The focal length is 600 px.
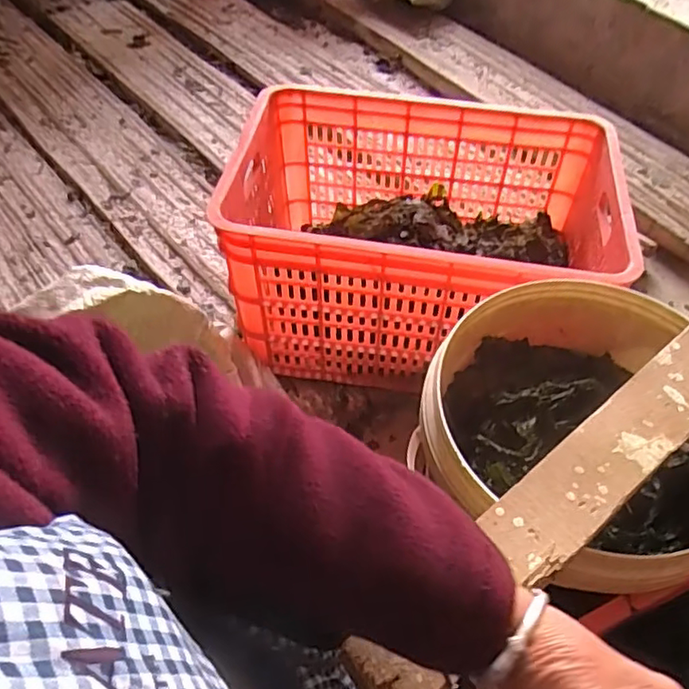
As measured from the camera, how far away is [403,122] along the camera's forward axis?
952 mm

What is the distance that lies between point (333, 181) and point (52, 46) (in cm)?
105.7

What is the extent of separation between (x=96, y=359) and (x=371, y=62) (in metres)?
1.579

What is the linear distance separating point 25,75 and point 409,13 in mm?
1019

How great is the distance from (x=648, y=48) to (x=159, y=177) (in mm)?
1138

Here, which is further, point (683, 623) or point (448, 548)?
point (683, 623)

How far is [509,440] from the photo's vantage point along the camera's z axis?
606mm

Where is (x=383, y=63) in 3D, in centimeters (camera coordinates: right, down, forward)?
(10.5, -74.3, 162.1)

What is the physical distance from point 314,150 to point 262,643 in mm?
859

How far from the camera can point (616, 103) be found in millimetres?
1480

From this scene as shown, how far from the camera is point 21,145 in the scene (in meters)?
1.392

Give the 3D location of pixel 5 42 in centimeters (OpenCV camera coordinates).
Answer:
(-89.8, -80.1, 167.3)

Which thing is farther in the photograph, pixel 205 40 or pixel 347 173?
pixel 205 40

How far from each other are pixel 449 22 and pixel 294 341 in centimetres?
119.2

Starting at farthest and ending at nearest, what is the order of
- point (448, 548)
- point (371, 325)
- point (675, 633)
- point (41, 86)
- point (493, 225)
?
point (41, 86)
point (493, 225)
point (371, 325)
point (675, 633)
point (448, 548)

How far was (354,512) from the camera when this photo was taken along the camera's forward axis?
29.6 cm

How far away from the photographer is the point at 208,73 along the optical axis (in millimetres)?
1521

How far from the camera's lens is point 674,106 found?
1.377 m

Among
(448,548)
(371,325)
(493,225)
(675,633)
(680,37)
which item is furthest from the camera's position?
(680,37)

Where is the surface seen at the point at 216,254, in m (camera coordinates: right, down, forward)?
(-0.237, -0.167, 1.144)

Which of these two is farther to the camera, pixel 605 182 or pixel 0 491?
pixel 605 182

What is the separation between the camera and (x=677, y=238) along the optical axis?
115.5cm

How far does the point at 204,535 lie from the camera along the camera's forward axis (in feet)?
1.087
